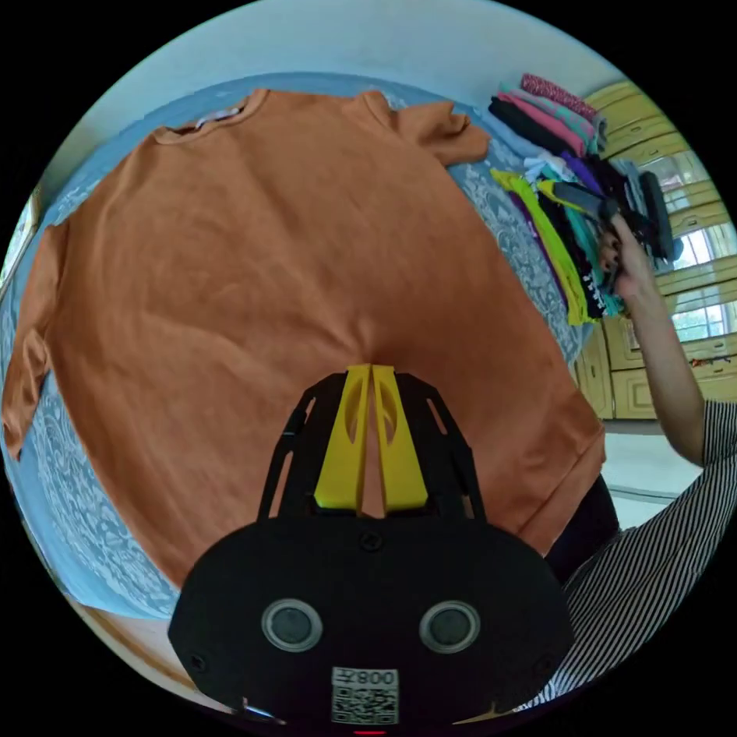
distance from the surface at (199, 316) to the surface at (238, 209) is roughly 128 millimeters
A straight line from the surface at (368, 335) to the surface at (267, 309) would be 98 millimeters long.
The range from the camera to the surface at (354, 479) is 68 millimeters.
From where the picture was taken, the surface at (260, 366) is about 177 millimeters away.
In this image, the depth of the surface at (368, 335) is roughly 212 millimeters.
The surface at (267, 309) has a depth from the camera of 183 millimeters.
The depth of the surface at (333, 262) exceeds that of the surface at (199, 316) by 48 millimeters.
